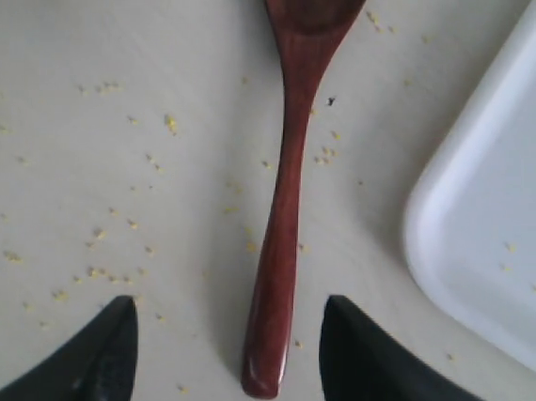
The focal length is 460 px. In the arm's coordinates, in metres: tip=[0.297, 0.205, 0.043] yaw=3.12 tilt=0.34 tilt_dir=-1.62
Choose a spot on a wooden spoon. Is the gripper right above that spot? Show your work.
Wooden spoon: pixel (308, 27)
Spot straight below the gripper: (227, 288)
Offset right in the picture ≈ 0.027 m
Offset up in the picture ≈ 0.095 m
Picture right, in the arm's axes = (cos(yaw), sin(yaw)) = (cos(3.12), sin(3.12)) = (-1.000, 0.022)
Picture up, in the arm's axes = (-sin(yaw), cos(yaw)) = (-0.022, -1.000)
Move = offset right × picture right + offset up × picture up = 0.027 × (-1.000, 0.022) + 0.095 × (-0.022, -1.000) = (-0.029, -0.094) m
Goal = tip + move = (0.297, 0.205) + (-0.029, -0.094) = (0.268, 0.111) m
Length of the move = √((-0.029)² + (-0.094)²) = 0.098 m
Lined up (within 0.02 m)? 0.098 ≥ 0.02, so no
